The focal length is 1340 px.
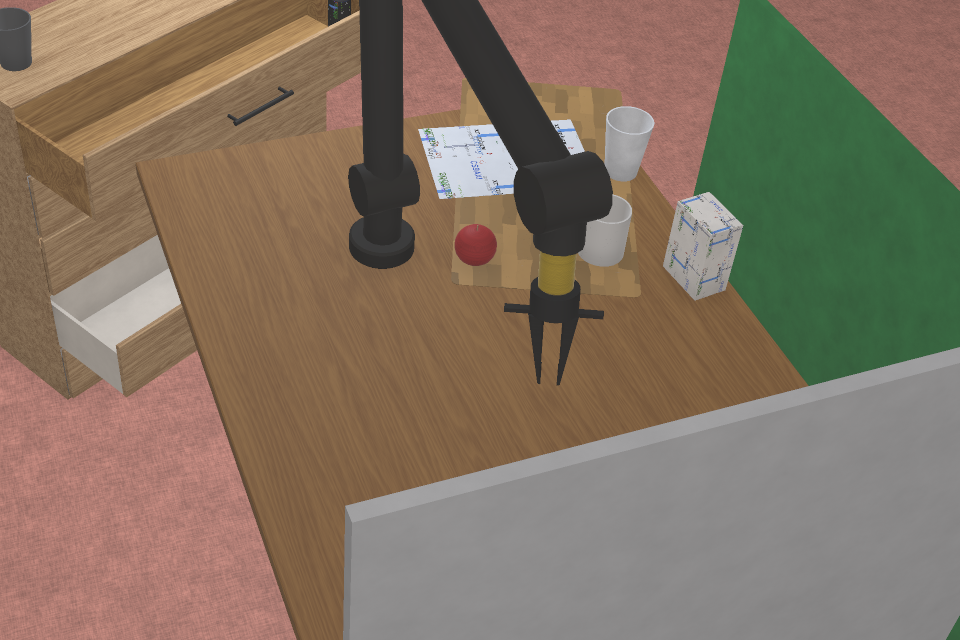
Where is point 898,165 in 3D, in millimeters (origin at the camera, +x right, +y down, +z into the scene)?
(721, -266, 2307)

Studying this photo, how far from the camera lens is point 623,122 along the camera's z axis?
2430 mm

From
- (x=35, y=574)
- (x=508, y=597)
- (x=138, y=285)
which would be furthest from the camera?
(x=138, y=285)

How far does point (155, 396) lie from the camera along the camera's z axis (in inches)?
126.71

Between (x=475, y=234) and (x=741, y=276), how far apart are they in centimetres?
88.8

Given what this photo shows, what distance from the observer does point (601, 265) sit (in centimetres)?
226.2

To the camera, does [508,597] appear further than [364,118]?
No

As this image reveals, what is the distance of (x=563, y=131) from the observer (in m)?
2.537

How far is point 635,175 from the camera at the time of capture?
2445 millimetres

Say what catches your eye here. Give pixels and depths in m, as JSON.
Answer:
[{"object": "mug", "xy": [608, 235], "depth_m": 2.216}]

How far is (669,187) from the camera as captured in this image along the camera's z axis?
3978 mm

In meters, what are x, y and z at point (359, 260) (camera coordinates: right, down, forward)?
(-0.199, -0.098, 2.214)

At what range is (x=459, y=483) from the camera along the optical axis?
48.64 inches

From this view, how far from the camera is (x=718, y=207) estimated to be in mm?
2175

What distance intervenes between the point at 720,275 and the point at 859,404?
0.838m

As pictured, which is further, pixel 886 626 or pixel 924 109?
pixel 924 109

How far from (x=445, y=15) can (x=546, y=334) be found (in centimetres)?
60.9

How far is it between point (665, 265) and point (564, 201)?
0.734m
